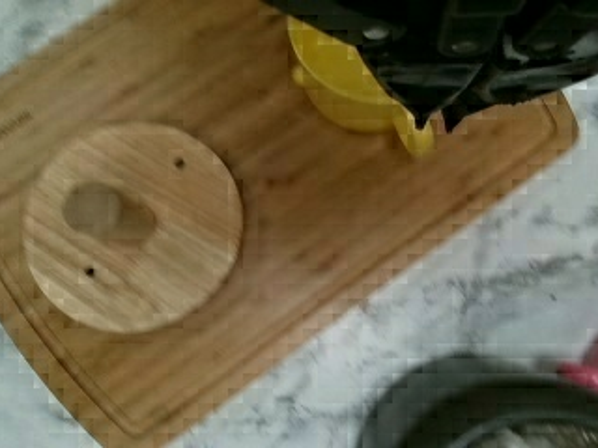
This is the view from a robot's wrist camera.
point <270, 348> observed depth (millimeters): 398
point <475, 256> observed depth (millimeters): 415
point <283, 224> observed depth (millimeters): 409
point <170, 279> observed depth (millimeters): 380
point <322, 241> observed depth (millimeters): 407
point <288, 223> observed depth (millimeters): 409
